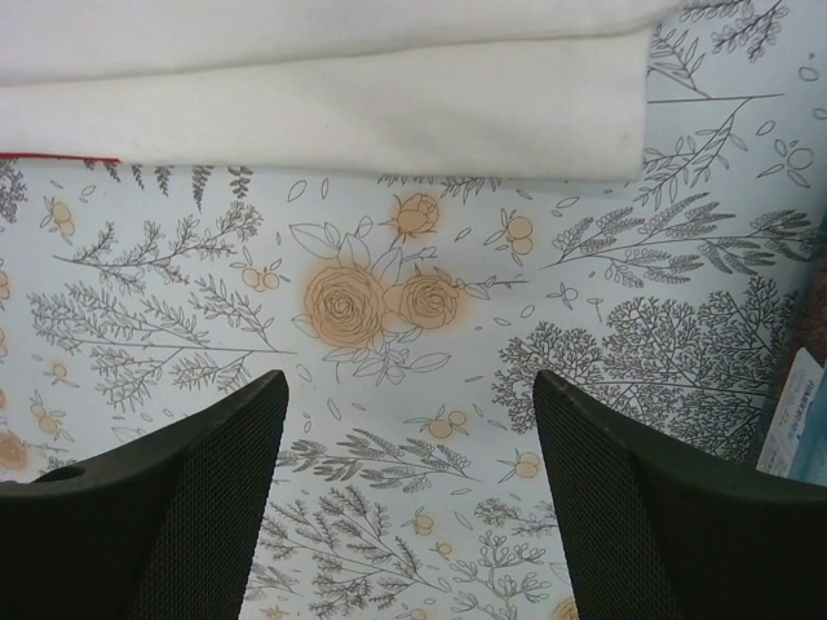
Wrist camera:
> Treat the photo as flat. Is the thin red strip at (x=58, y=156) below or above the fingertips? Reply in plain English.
The thin red strip at (x=58, y=156) appears above the fingertips in the photo.
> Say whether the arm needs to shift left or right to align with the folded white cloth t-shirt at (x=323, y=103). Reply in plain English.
The folded white cloth t-shirt at (x=323, y=103) lies to the gripper's left.
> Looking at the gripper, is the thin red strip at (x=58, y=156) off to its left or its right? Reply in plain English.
In the photo, the thin red strip at (x=58, y=156) is found to the left of the gripper.
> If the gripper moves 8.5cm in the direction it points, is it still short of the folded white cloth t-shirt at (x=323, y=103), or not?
Yes.
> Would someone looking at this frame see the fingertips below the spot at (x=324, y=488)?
No.
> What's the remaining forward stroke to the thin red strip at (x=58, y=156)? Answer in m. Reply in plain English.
Looking down the gripper's axis, the fingertips are behind the thin red strip at (x=58, y=156) by 0.127m.
